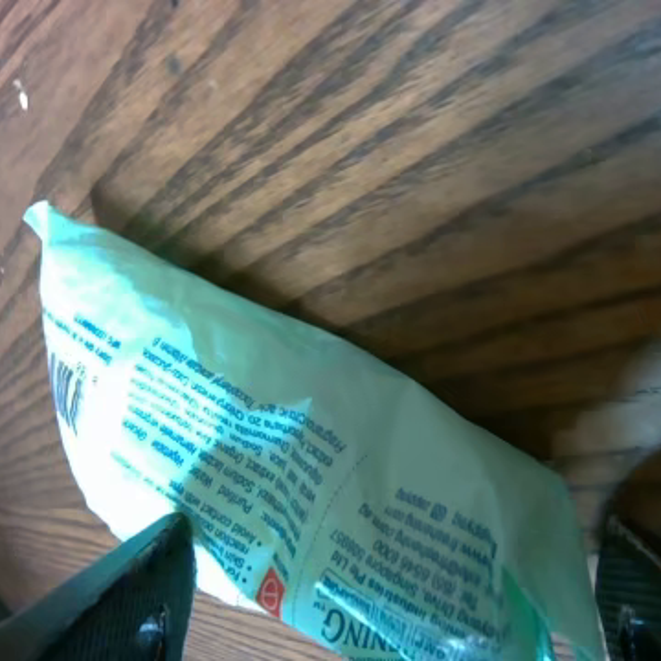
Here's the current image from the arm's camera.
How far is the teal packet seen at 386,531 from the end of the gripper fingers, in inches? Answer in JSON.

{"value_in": 0.3}

